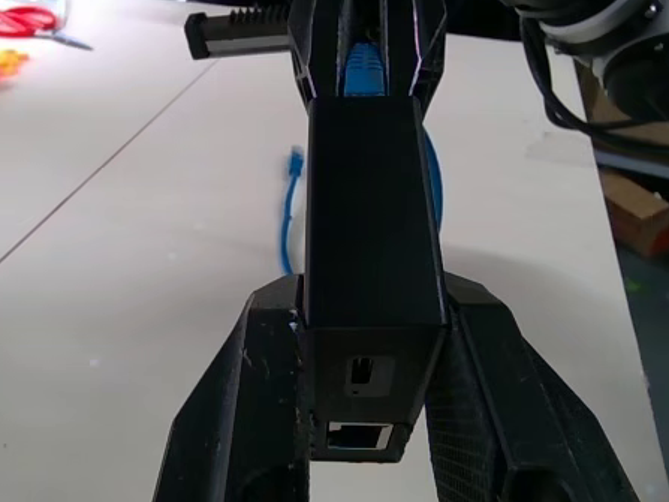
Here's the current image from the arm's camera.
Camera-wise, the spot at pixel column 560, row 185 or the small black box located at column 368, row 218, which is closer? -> the small black box located at column 368, row 218
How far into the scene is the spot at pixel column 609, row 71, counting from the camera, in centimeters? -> approx. 27.1 cm
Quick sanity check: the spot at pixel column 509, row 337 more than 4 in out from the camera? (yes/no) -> no
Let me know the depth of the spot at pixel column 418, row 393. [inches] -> approx. 3.3 in
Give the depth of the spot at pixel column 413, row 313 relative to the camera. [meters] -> approx. 0.075 m
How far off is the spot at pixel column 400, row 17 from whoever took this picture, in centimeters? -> approx. 12.0 cm
